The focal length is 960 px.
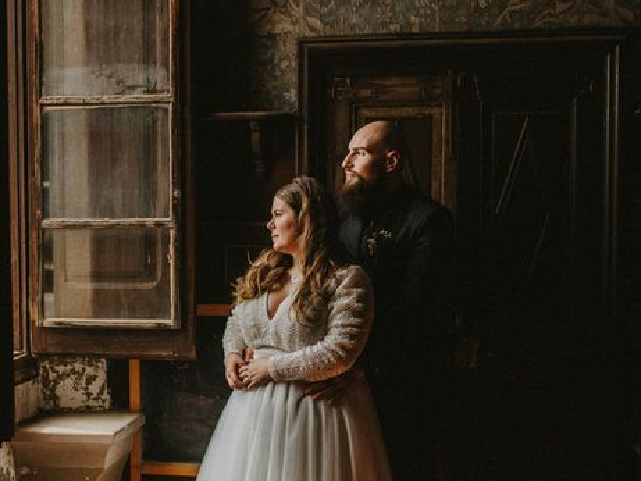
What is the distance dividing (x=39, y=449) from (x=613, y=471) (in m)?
2.04

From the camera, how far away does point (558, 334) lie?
143 inches

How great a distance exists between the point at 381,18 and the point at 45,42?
1.23 m

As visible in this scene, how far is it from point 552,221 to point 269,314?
4.09 feet

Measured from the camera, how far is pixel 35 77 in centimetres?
329

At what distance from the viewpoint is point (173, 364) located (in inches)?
143

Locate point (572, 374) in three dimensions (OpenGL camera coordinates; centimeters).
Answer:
(91, -49, -364)

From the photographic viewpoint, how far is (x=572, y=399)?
364cm

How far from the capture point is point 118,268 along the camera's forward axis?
3344mm

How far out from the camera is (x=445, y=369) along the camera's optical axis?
3.31 meters

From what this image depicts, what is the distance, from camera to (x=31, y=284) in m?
3.35

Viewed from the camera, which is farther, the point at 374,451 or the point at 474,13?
the point at 474,13

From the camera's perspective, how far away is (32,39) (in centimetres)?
330

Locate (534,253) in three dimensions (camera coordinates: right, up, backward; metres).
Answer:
(0.77, -0.05, -3.61)

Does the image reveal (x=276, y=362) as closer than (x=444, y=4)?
Yes

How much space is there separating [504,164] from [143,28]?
4.56 ft

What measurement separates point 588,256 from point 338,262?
1.15 m

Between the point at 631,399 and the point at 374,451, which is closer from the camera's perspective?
the point at 374,451

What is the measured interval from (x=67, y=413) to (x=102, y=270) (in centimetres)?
63

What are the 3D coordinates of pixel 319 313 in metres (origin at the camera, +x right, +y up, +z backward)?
(-0.01, -0.21, -2.81)

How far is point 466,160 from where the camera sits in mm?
3567
